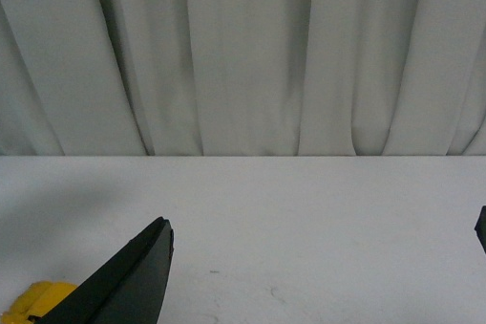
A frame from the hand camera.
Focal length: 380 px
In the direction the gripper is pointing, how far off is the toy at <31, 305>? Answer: 0.144m
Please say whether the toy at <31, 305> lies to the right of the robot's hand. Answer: No
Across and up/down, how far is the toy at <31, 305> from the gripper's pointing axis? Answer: Left 0.236m and down 0.239m
